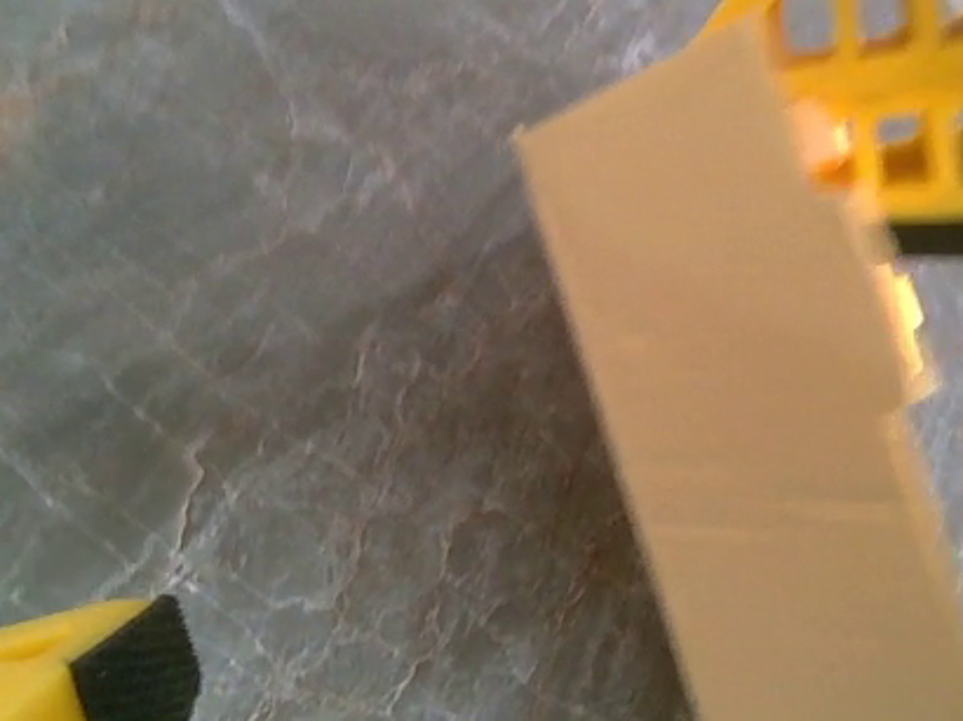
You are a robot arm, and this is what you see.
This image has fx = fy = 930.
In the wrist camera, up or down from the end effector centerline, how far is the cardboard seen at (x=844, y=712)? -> About 2.1 cm down.
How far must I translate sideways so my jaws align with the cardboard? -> About 2.8 cm to the right, I think.
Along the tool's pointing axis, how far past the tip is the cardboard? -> Approximately 1.0 cm.
